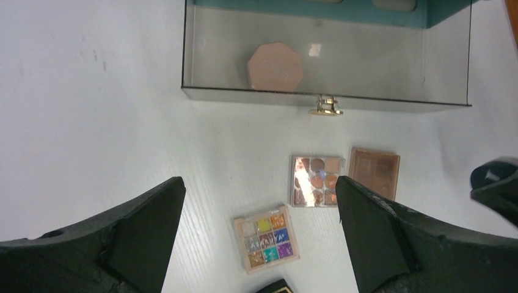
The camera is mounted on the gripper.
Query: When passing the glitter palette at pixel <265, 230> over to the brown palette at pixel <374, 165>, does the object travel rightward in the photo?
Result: yes
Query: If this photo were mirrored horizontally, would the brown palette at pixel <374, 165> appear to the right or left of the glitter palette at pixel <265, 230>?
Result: left
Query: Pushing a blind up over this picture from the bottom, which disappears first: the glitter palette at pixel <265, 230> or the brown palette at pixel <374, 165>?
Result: the glitter palette
